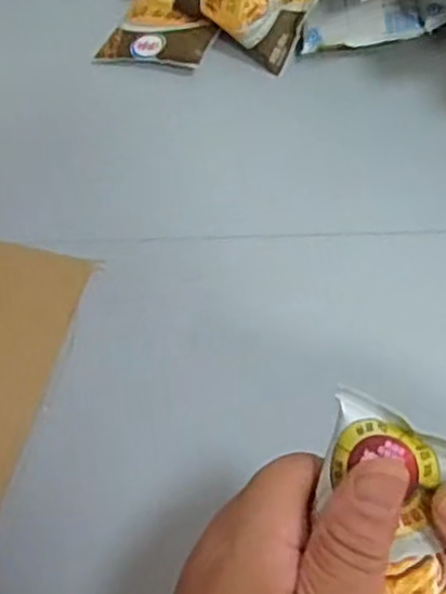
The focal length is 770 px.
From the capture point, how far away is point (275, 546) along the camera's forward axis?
0.830ft

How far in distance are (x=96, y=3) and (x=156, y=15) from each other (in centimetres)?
9.5

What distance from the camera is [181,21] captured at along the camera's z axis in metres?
0.63

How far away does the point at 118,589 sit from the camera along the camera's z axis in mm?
363

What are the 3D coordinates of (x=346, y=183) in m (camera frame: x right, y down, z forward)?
(0.089, -0.082, 0.549)

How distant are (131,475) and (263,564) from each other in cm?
15.3

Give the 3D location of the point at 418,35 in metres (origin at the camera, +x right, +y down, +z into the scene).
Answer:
(0.153, -0.205, 0.586)

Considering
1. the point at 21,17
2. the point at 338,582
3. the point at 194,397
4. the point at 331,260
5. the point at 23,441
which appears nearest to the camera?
the point at 338,582

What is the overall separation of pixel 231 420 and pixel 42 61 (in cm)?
37.7

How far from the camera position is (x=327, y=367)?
42.9cm

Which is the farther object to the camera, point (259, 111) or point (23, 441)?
point (259, 111)

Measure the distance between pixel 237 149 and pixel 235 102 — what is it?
0.157 ft

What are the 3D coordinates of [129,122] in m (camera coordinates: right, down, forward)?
(-0.072, -0.134, 0.589)

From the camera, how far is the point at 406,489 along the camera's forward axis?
249mm

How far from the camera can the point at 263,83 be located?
1.987ft

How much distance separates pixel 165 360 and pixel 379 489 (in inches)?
8.08

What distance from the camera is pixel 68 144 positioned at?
573 millimetres

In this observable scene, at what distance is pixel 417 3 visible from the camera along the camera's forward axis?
0.59m

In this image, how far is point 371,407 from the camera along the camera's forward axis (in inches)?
10.41

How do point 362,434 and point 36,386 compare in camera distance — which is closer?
point 362,434

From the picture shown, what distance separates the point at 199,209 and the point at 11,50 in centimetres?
24.2

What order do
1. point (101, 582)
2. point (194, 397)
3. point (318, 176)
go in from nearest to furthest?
1. point (101, 582)
2. point (194, 397)
3. point (318, 176)

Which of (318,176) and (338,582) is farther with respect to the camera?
(318,176)
